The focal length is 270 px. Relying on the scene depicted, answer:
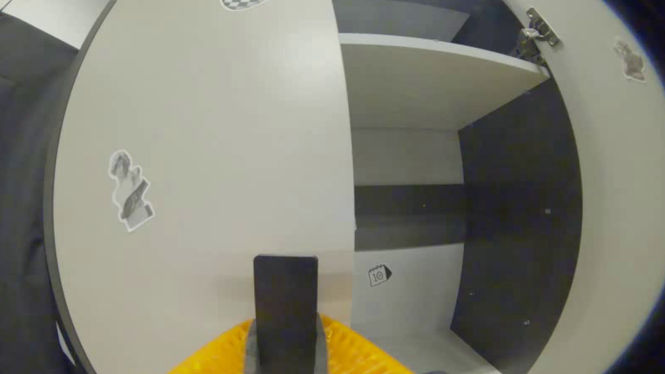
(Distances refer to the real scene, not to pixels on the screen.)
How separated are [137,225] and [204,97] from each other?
0.188 feet

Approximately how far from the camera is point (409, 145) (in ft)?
0.749

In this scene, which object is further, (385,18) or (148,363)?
(385,18)

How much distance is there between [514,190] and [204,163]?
0.638 feet

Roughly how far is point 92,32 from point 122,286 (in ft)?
0.532

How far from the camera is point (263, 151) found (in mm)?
80

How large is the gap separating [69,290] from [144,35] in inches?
5.69

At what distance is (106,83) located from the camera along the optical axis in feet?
0.259

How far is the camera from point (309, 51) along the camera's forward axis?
8.5 centimetres

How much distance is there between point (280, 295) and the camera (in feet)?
0.200

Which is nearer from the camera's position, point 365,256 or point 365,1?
point 365,1

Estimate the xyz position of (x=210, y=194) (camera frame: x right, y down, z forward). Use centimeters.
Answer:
(-3.8, 0.3, 7.8)

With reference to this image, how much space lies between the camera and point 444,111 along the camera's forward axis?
184 mm

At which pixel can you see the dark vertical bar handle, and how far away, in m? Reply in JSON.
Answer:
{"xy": [285, 330], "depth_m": 0.060}

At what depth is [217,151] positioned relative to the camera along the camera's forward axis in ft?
0.261

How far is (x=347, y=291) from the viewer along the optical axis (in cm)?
7.8

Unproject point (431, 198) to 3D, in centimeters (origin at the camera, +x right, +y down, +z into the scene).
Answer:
(8.9, 1.1, 22.9)

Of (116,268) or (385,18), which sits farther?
(385,18)

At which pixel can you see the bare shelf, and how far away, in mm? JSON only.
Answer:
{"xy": [428, 75], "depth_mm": 129}
